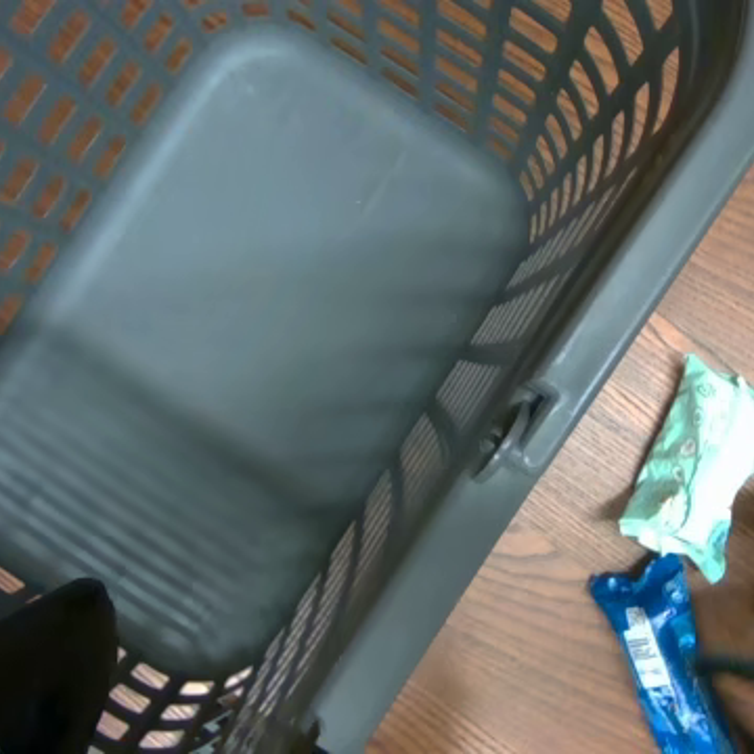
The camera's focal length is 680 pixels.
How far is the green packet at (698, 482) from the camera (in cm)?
41.1
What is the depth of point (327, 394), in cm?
41.7
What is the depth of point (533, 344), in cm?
17.1
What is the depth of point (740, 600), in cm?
43.6
